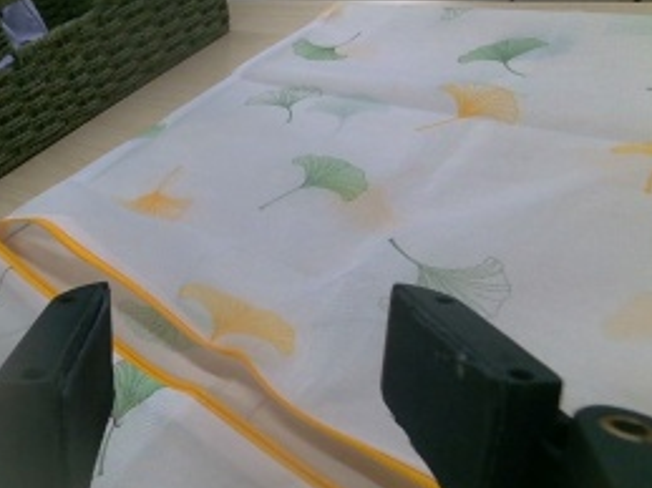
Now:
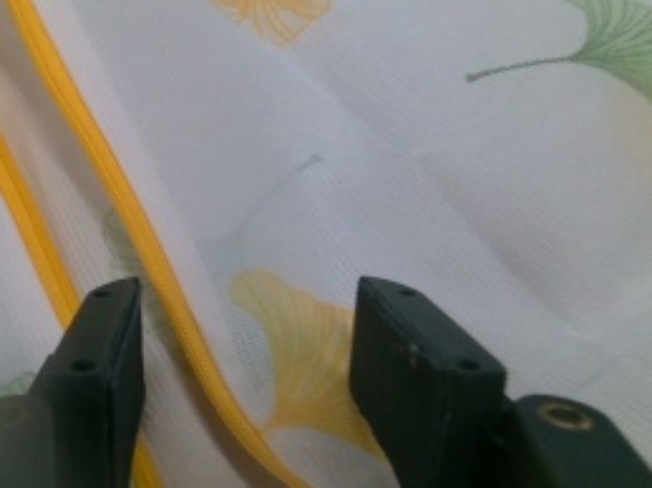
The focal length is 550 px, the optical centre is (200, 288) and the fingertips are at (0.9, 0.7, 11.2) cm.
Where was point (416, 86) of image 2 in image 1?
[238, 218]
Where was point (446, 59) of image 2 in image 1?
[248, 203]
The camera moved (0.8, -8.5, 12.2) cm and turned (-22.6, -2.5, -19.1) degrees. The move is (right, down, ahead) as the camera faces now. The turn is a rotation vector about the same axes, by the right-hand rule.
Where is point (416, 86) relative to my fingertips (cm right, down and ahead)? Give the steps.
Same point in image 1: (238, 218)
Lens distortion: small
Without the rotation = (238, 218) rotated by (22.6, 2.5, 19.1) degrees = (332, 0)
Shift in y = 0 - 86 = -86 px
Pixels from centre = 0 - 288 = -288 px
Depth = (focal length × move down - pixels from centre × move ahead) / shift = (550 × (-8.5) - (-288) × 12.2) / (-86) = (-4675 - (-3513.6)) / (-86) = -1161.4 / (-86) = 13.5 cm
Right of the camera = (x - centre x) × depth / focal length = (416 - 200) × 13.5 / 550 = 5.3 cm
Down from the camera = (y - centre y) × depth / focal length = (86 - 288) × 13.5 / 550 = -5.0 cm
Offset = (right, down, depth) - fingertips = (5.3, -5.0, 13.5) - (0.9, 0.7, 11.2) = (4.4, -5.7, 2.3) cm
Between the fingers? no
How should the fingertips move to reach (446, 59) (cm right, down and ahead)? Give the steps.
Same point in image 1: (248, 203)
Lens distortion: small
Without the rotation = (248, 203) rotated by (22.6, 2.5, 19.1) degrees = (350, -14)
Shift in x = 350 - 446 = -96 px
Pixels from centre = 350 - 200 = 150 px
Depth = (focal length × move right - pixels from centre × move ahead) / shift = (550 × 0.8 - 150 × 12.2) / (-96) = (440 - 1830) / (-96) = -1390 / (-96) = 14.5 cm
Right of the camera = (x - centre x) × depth / focal length = (446 - 200) × 14.5 / 550 = 6.5 cm
Down from the camera = (y - centre y) × depth / focal length = (59 - 288) × 14.5 / 550 = -6.0 cm
Offset = (right, down, depth) - fingertips = (6.5, -6.0, 14.5) - (0.9, 0.7, 11.2) = (5.6, -6.7, 3.3) cm
Between the fingers? no
